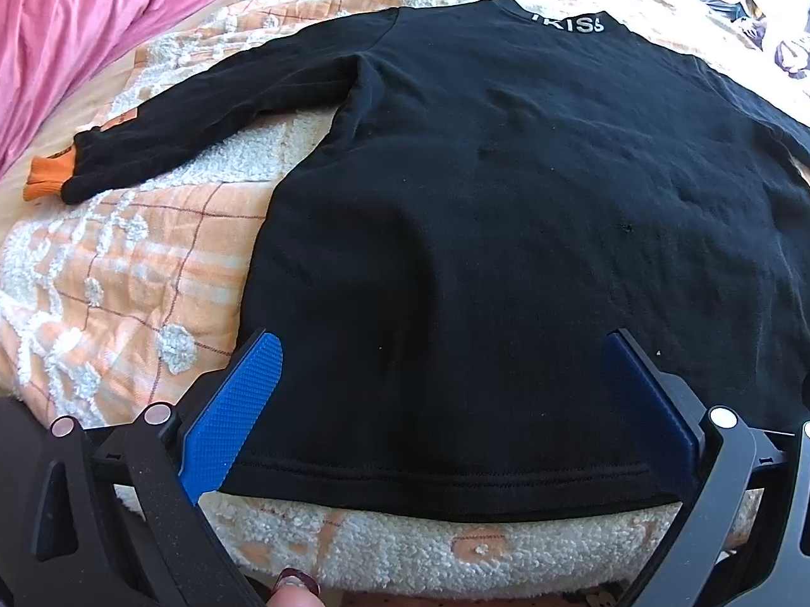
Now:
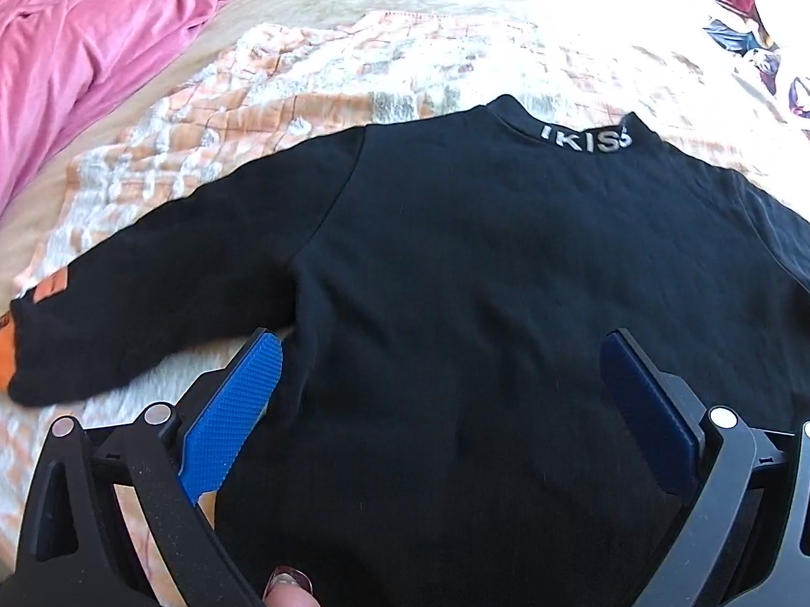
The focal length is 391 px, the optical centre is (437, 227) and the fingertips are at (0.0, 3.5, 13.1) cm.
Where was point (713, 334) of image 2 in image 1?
[682, 137]
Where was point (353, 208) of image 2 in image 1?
[394, 41]
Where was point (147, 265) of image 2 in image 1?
[222, 85]
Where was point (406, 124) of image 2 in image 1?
[429, 8]
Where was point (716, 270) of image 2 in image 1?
[682, 105]
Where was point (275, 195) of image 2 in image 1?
[334, 38]
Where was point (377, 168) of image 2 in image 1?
[410, 25]
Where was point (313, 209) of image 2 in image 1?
[366, 40]
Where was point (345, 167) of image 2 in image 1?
[386, 25]
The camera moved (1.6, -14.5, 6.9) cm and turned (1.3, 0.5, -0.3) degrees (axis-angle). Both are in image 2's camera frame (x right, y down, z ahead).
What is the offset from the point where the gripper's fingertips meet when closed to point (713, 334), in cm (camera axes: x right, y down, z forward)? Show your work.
Match in image 1: (682, 137)
Lens distortion: too large to triangulate
Depth ≈ 21.2 cm
Right of the camera ≈ 19.0 cm
Down from the camera ≈ 7.4 cm
Offset = (right, down, depth) - fingertips = (19.0, 7.4, 21.2) - (0.0, 3.5, 13.1) = (19.0, 3.9, 8.1) cm
Would closing now pinch that exact spot? no
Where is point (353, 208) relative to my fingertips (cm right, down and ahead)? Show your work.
Match in image 1: (394, 41)
Lens distortion: too large to triangulate
Depth ≈ 24.8 cm
Right of the camera = (x - centre x) × depth / focal length = (353 - 437) × 24.8 / 391 = -5.3 cm
Down from the camera = (y - centre y) × depth / focal length = (208 - 227) × 24.8 / 391 = -1.2 cm
Offset = (right, down, depth) - fingertips = (-5.3, -1.2, 24.8) - (0.0, 3.5, 13.1) = (-5.3, -4.7, 11.7) cm
Would closing now pinch that exact spot? no
